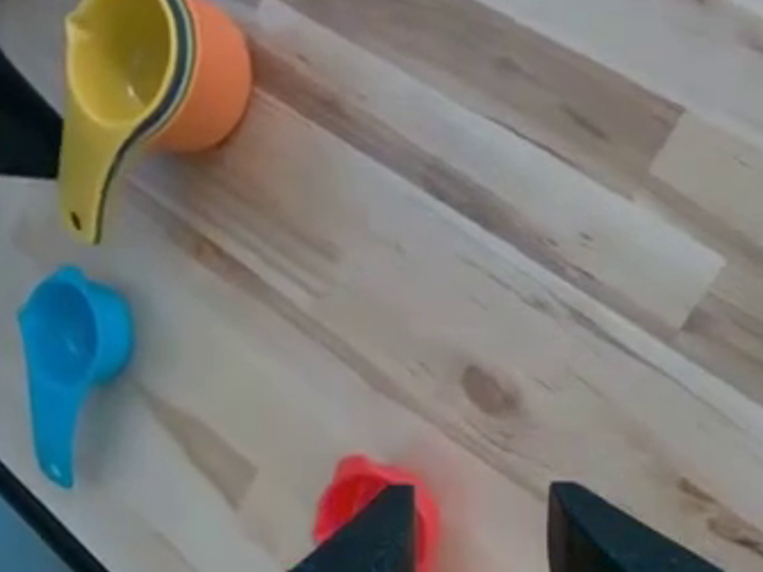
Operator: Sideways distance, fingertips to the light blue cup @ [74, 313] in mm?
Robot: Left 216 millimetres
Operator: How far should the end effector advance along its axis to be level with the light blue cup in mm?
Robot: 327 millimetres
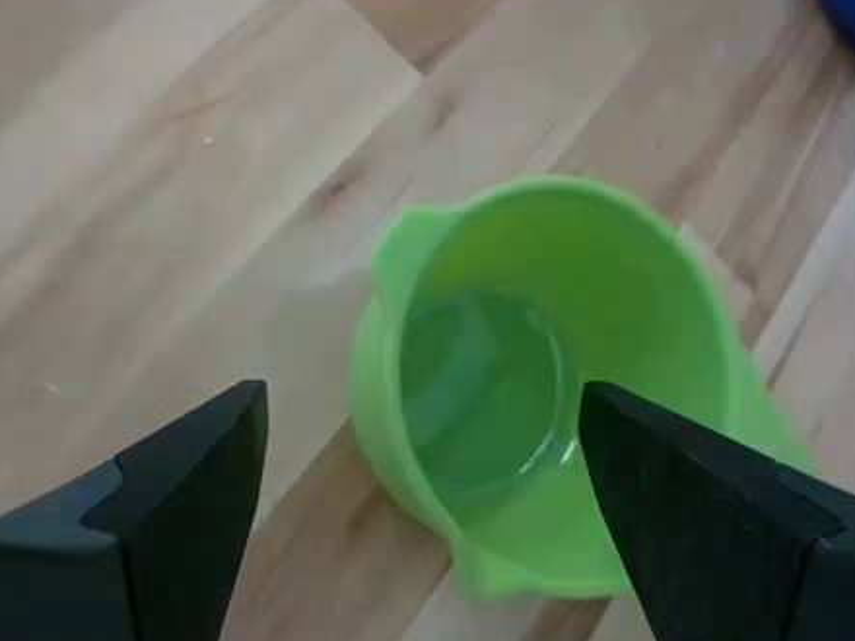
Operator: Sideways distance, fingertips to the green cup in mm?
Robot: Right 34 millimetres
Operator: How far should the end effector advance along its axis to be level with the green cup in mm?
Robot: 56 millimetres
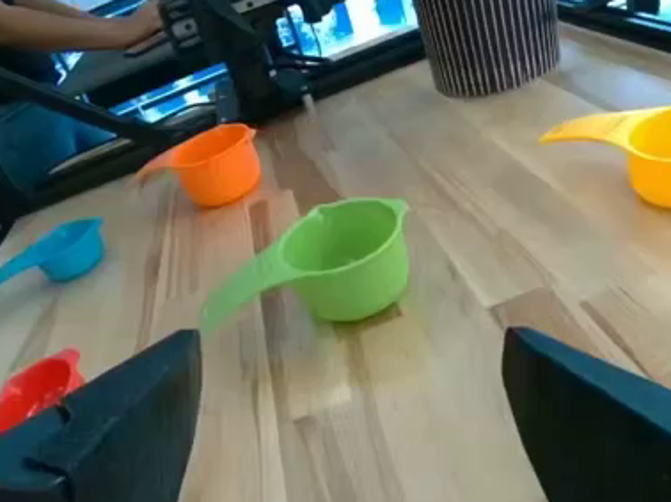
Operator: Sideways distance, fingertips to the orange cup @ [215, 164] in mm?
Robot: Left 92 millimetres
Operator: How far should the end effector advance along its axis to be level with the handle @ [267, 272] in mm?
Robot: 231 millimetres
